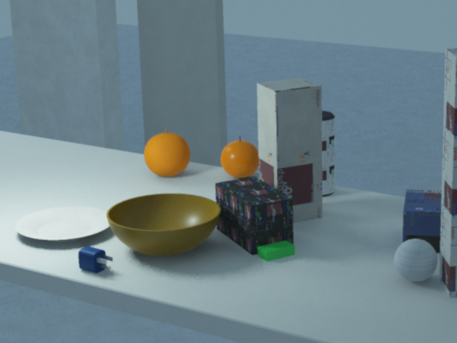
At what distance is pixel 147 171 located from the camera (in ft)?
6.646

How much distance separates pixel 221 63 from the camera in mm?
4264

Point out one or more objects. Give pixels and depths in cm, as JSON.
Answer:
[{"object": "block", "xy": [275, 251], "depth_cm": 160.5}, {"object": "box", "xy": [292, 142], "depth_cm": 171.2}]

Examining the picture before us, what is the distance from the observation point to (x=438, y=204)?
1.623 m

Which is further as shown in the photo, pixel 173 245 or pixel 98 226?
pixel 98 226

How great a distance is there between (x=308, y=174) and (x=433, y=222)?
225 mm

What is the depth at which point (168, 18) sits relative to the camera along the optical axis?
4306 mm

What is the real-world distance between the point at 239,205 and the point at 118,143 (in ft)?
7.605

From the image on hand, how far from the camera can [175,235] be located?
1.578 meters

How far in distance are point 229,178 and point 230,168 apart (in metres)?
0.030

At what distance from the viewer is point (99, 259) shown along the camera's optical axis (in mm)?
1569

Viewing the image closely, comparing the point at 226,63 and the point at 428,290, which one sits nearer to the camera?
the point at 428,290

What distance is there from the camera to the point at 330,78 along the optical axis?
5843mm

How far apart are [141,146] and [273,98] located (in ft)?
10.115

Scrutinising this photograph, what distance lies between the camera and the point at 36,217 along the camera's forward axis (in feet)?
5.815

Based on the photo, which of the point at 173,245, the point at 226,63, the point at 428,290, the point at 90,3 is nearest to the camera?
the point at 428,290

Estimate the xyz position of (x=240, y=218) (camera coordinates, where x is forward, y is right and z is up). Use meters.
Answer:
(1.641, 0.018, -0.067)

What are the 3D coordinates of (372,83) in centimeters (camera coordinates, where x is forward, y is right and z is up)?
(572.2, 72.2, 44.2)
